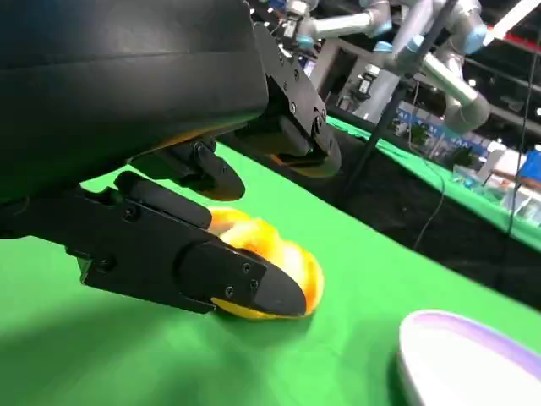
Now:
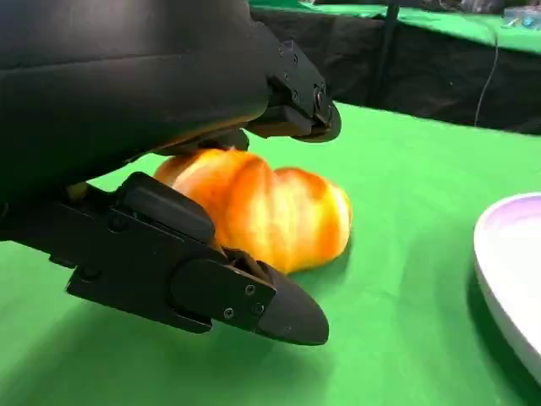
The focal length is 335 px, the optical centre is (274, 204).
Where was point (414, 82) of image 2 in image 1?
[376, 198]
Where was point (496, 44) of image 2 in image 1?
[443, 191]
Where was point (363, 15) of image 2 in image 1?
[350, 133]
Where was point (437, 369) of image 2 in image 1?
out of view
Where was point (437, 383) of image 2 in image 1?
out of view
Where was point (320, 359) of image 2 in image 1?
[284, 382]
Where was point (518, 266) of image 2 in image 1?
[425, 358]
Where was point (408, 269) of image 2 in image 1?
[351, 340]
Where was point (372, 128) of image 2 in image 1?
[339, 226]
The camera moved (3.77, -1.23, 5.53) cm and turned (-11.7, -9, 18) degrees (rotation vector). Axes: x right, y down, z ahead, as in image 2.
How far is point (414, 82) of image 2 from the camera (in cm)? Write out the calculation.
In image 1: (376, 198)
Lens distortion: small
With the camera's turn undone = (376, 198) rotated by (11.7, 9, -18) degrees = (422, 83)
Parallax in x = 422 - 414 = 8 px, too small to triangulate
Depth ≈ 76.2 cm
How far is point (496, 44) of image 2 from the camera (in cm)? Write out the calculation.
In image 1: (443, 191)
Lens distortion: small
With the camera's turn undone = (443, 191) rotated by (11.7, 9, -18) degrees = (499, 47)
Parallax in x = 499 - 496 = 3 px, too small to triangulate
Depth ≈ 68.2 cm
